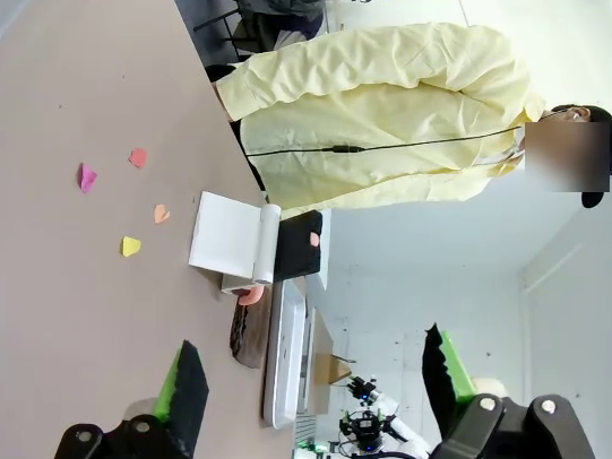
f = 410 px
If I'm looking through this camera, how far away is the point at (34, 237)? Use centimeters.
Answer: 24 centimeters or so.
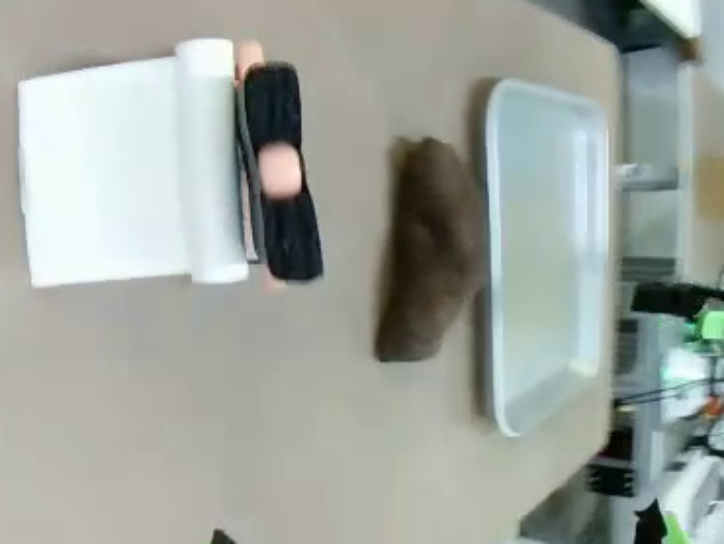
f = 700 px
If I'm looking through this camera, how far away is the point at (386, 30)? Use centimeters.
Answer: 54 centimeters or so.
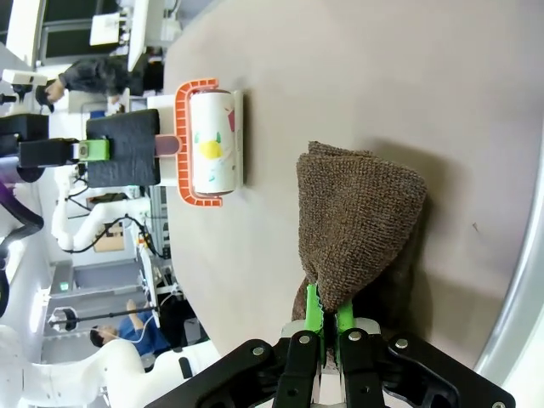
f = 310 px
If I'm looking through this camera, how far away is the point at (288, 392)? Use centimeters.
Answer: 8 centimeters or so.
